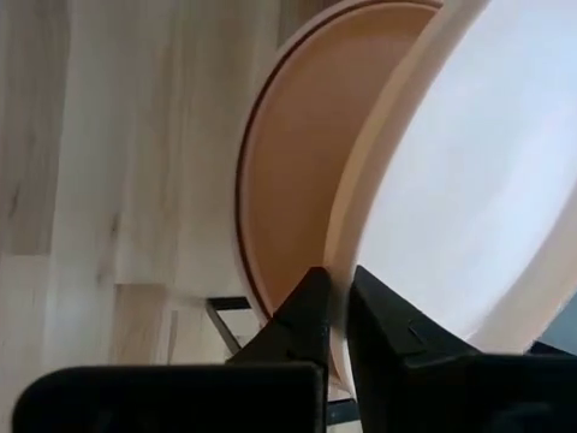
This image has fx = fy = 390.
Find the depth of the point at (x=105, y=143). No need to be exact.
It's 29 cm away.
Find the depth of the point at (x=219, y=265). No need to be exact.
It's 33 cm away.
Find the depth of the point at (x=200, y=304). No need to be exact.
It's 33 cm away.
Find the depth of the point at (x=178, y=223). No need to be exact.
It's 31 cm away.
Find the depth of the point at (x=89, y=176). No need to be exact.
It's 29 cm away.
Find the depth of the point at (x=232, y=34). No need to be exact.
It's 32 cm away.
